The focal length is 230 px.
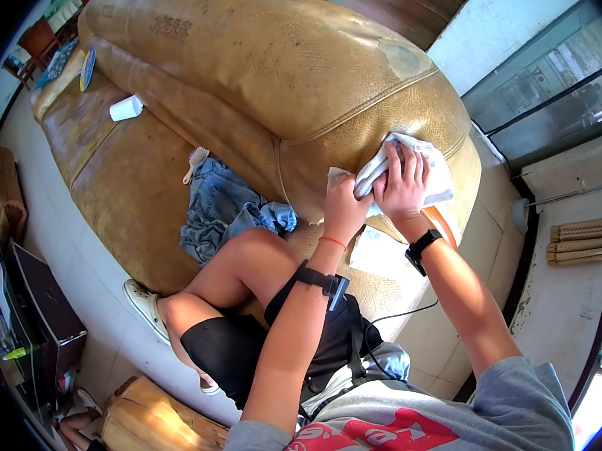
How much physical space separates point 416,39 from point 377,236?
2.199 metres

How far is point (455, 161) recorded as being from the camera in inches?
18.36

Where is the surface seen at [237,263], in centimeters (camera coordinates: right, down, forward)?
(-13.6, 8.1, 47.3)

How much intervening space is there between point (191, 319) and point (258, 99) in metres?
0.513

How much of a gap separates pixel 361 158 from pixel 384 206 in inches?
4.02

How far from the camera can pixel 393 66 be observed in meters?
0.342

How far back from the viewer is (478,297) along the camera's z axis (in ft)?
0.871

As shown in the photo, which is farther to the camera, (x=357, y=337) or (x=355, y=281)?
(x=355, y=281)

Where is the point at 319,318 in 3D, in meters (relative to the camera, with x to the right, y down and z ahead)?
(0.030, 0.154, 0.361)

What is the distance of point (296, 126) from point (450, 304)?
17.44 inches

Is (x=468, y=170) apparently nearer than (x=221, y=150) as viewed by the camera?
Yes

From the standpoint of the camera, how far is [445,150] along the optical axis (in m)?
0.390

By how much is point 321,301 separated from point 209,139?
604 millimetres

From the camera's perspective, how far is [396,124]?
367 mm

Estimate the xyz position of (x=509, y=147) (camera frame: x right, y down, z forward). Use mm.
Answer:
(1742, -656, 1249)

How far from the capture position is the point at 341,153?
418mm

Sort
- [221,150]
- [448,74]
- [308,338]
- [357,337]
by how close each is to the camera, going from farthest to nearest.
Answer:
[448,74]
[221,150]
[357,337]
[308,338]

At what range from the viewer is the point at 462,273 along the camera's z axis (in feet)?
0.991

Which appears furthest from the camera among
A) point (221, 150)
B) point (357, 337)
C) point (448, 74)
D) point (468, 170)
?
point (448, 74)

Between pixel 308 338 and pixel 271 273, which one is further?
pixel 271 273

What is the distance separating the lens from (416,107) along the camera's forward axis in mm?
357

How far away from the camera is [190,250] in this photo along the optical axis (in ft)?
2.225

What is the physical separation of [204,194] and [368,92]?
1.795 ft
